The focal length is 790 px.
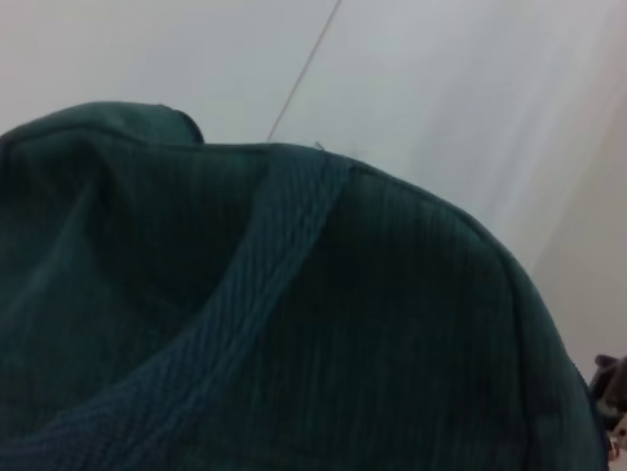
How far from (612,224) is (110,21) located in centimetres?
122.1

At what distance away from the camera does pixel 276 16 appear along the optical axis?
58.8 centimetres

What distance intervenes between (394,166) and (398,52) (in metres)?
0.140

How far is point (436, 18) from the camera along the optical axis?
782 millimetres

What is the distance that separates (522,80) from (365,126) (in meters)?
0.356

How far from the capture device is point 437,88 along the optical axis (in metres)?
0.848

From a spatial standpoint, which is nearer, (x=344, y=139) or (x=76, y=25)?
(x=76, y=25)

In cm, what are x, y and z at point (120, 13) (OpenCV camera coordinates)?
(-11.7, -13.5, 47.4)

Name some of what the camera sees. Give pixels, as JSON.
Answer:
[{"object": "woven strap", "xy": [223, 313]}]

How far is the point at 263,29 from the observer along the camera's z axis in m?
0.582

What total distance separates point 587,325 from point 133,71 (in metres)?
1.188

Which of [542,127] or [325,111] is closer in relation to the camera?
[325,111]

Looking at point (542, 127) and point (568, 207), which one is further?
point (568, 207)

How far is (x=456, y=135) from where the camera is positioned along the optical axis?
0.941 m

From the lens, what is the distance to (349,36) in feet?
2.218

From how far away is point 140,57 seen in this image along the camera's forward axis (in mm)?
500

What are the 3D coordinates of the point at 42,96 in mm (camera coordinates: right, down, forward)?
(-158, -81, 454)

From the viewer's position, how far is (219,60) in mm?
559
